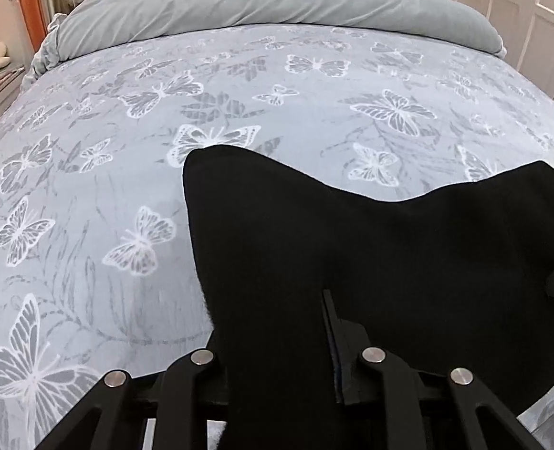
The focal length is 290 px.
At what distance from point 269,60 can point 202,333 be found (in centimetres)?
53.1

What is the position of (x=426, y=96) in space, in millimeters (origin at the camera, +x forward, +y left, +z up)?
(444, -268, 232)

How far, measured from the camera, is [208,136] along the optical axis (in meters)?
0.36

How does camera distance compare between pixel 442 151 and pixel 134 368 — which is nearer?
pixel 134 368

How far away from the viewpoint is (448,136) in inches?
14.31

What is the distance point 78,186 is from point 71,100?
35.1 cm

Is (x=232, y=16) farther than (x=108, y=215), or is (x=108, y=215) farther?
(x=232, y=16)

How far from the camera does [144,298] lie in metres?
0.22

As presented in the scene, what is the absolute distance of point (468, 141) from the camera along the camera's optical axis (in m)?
0.36

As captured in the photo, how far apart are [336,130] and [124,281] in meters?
0.30

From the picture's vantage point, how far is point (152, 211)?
28.1 cm

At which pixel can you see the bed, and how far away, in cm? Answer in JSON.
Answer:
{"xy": [98, 181], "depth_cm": 31.4}

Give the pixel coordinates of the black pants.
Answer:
(384, 248)

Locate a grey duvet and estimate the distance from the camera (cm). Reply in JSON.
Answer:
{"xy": [269, 14], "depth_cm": 73.7}

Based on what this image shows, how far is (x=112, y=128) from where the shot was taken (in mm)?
393

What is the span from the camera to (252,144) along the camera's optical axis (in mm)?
342

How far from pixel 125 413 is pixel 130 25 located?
42.13 inches

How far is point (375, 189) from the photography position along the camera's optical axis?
0.961ft

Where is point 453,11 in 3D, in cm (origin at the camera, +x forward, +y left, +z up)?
(68.2, -60.8, 74.8)

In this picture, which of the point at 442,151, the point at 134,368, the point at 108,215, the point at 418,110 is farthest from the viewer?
the point at 418,110
